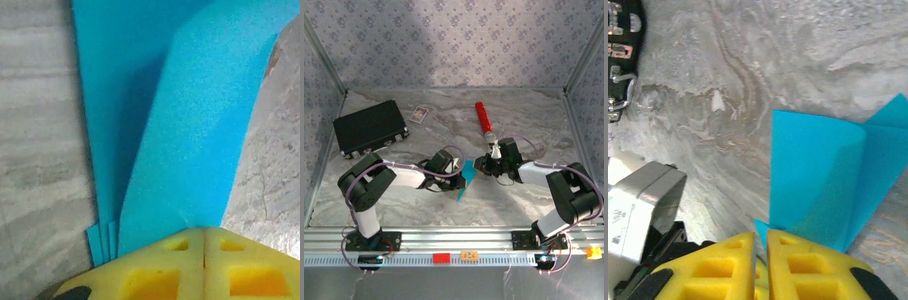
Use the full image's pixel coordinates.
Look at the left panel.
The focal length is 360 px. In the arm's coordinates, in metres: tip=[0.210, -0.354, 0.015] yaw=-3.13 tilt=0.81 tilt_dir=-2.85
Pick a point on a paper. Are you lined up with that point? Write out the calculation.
Paper: pixel (173, 28)
Spot straight below the gripper: (193, 244)
Offset right in the picture ≈ -0.009 m
Offset up in the picture ≈ 0.055 m
Picture right, in the arm's axes = (cos(yaw), sin(yaw)) = (cos(-3.13), sin(-3.13)) = (-1.000, -0.012)
Picture up, in the arm's axes = (-sin(yaw), cos(yaw)) = (0.012, -1.000)
Move = offset right × picture right + offset up × picture up = -0.009 × (-1.000, -0.012) + 0.055 × (0.012, -1.000) = (0.010, -0.055) m
Target = tip + move = (0.210, -0.354) + (0.010, -0.055) = (0.220, -0.409) m
Length of the move = √(0.010² + (-0.055)²) = 0.056 m
Lined up (within 0.02 m)? 0.056 ≥ 0.02, so no
